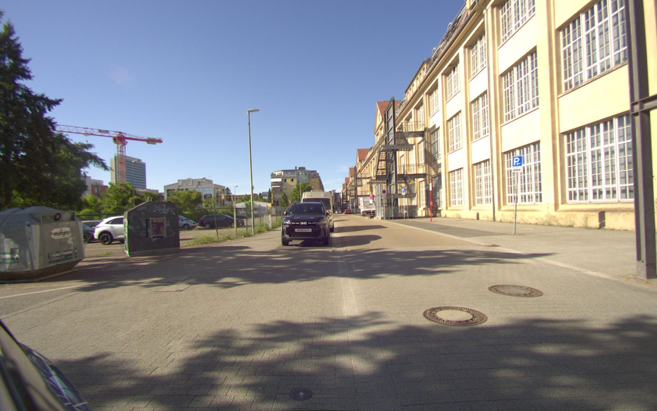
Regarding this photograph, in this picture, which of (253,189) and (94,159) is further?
(94,159)

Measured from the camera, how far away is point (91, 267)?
9266 millimetres

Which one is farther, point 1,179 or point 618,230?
point 1,179

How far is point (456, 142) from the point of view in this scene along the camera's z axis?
33.7m

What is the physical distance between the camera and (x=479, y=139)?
2786cm

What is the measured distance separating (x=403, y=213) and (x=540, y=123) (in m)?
17.0

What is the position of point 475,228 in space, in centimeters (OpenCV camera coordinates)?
(820, 128, 1839)

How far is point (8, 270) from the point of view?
7.31 m

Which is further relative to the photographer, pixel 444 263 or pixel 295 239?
pixel 295 239

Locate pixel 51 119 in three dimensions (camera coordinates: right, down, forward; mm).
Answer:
(-30332, -9156, 38101)

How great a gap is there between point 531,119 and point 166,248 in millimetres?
20573

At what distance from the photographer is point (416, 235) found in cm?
1597

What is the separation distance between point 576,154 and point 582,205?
2514 millimetres

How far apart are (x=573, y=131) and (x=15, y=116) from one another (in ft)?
150

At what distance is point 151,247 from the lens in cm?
1165

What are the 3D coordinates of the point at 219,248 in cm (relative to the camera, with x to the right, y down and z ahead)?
(-394, 161, 1294)

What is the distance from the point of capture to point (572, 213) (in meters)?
16.4

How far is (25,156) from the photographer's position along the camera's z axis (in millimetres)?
39505

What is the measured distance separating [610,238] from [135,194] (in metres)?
71.8

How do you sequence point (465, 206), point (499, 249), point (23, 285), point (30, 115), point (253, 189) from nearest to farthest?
point (23, 285)
point (499, 249)
point (253, 189)
point (465, 206)
point (30, 115)

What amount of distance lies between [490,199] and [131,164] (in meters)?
51.1

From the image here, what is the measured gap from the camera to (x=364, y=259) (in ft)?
30.1

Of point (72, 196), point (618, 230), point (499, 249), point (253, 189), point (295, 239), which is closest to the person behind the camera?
point (499, 249)
